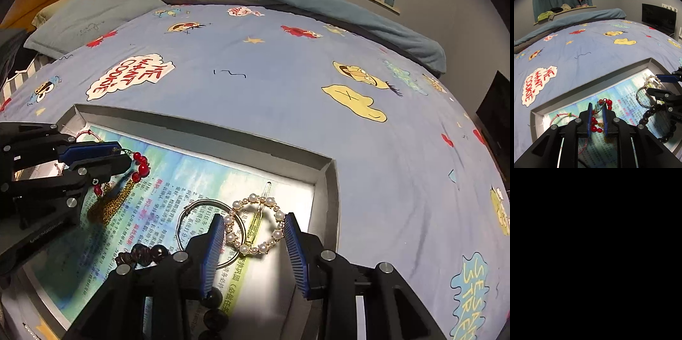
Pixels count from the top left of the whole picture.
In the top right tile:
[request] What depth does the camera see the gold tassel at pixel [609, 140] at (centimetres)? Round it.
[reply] 10 centimetres.
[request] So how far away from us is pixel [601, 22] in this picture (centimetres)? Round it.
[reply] 64 centimetres.
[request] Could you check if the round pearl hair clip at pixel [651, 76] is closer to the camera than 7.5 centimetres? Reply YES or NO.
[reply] NO.
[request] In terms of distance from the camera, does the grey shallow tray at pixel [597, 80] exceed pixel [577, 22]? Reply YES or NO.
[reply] NO.
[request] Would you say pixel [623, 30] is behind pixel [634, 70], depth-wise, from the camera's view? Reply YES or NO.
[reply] YES.
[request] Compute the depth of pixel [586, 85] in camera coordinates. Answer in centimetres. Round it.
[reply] 14 centimetres.
